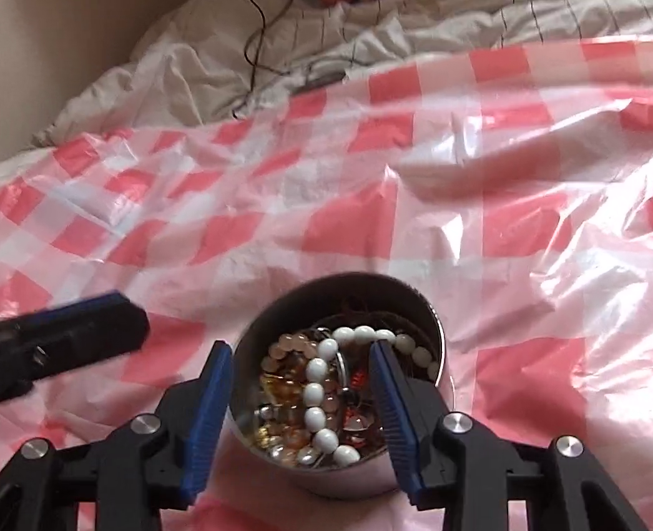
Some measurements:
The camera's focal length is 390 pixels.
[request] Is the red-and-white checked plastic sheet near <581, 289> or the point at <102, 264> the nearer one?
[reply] Looking at the red-and-white checked plastic sheet near <581, 289> and the point at <102, 264>, the camera sits closer to the red-and-white checked plastic sheet near <581, 289>.
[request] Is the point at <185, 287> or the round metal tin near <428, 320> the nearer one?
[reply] Looking at the point at <185, 287> and the round metal tin near <428, 320>, the camera sits closer to the round metal tin near <428, 320>.
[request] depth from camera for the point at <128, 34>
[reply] Relative to the camera, the point at <128, 34> sits at a depth of 72.1 centimetres.
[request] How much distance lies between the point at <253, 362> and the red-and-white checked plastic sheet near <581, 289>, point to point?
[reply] The estimated distance from the red-and-white checked plastic sheet near <581, 289> to the point at <253, 362> is 16.7 centimetres.
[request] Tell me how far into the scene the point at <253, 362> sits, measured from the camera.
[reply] Looking through the camera, the point at <253, 362> is about 17.7 centimetres away.
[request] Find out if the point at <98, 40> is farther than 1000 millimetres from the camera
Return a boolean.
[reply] False
